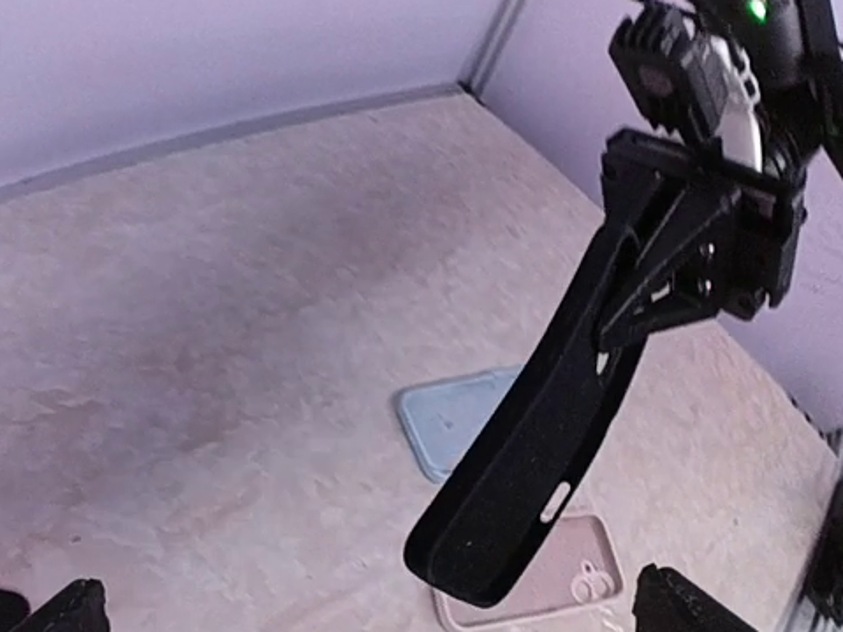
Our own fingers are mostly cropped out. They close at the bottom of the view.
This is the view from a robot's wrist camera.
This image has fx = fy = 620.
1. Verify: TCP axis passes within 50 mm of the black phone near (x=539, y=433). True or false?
false
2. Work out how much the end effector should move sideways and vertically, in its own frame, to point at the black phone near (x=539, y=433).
Move 61 mm to the right and 45 mm down.
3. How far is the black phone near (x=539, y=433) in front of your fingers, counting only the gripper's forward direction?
It's 107 mm.
